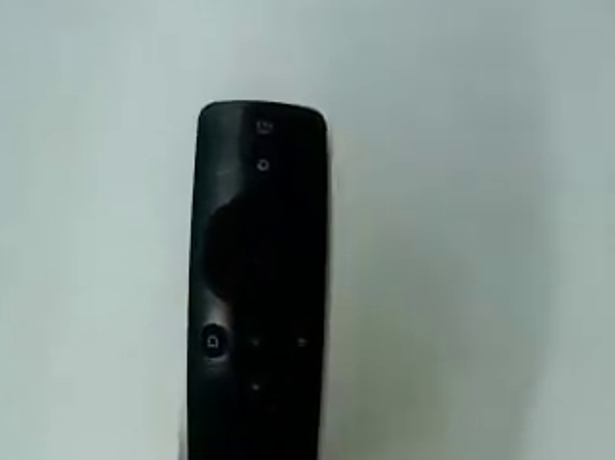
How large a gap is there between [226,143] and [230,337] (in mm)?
51

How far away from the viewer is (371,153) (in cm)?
12.9

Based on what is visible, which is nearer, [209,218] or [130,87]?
[209,218]

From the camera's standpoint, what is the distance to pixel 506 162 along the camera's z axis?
5.38 inches

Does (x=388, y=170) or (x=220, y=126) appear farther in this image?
(x=388, y=170)

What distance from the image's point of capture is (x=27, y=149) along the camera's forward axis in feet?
0.38

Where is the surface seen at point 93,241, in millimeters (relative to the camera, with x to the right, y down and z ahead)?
(-66, 2, 115)

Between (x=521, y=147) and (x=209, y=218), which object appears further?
(x=521, y=147)

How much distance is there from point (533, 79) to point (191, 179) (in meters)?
0.14

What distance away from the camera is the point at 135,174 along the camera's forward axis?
0.12 m

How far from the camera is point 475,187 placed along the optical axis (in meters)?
0.13

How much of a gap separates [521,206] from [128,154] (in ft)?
0.45

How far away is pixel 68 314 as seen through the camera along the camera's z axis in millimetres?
111

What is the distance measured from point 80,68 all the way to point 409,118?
0.381ft

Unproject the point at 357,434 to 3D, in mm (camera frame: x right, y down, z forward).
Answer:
(18, 64, 118)

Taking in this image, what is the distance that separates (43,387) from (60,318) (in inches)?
1.00

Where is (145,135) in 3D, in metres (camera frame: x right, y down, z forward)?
(-0.051, -0.032, 0.121)

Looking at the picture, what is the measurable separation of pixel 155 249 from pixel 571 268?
0.499 feet

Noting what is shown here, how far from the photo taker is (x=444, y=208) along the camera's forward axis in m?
0.13

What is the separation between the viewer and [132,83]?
0.12m

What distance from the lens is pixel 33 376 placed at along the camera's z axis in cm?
10.6
